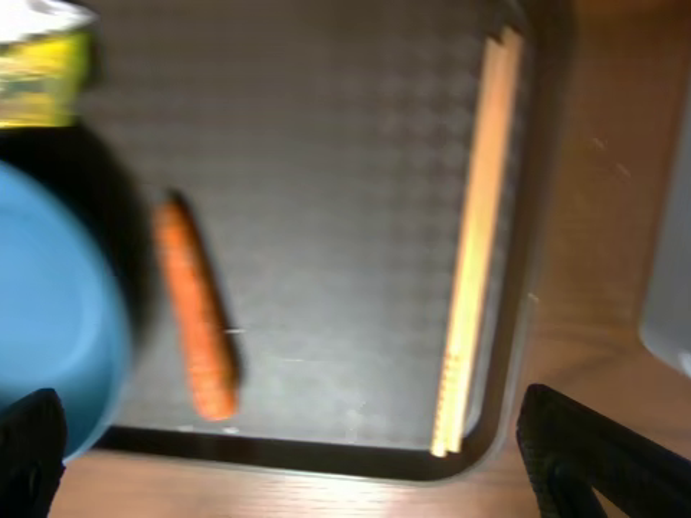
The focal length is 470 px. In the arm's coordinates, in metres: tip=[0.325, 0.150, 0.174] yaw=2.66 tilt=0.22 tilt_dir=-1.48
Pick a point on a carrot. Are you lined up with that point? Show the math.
Carrot: pixel (206, 347)
Where the gripper would land: (321, 241)
Gap right in the image ~ -0.065 m
Gap up in the image ~ -0.060 m
Image right, in the arm's axes = (cos(yaw), sin(yaw)) = (cos(2.66), sin(2.66)) = (-0.886, 0.463)
Image up, in the arm's axes = (-sin(yaw), cos(yaw)) = (-0.463, -0.886)
Move = gap right * image right + gap up * image up = -0.065 * (-0.886, 0.463) + (-0.060) * (-0.463, -0.886) = (0.085, 0.023) m
New position = tip + move = (0.325, 0.150) + (0.085, 0.023) = (0.410, 0.173) m
Distance to move = sqrt(0.085**2 + 0.023**2) = 0.088 m
Lined up (within 0.02 m)? 0.088 >= 0.02, so no
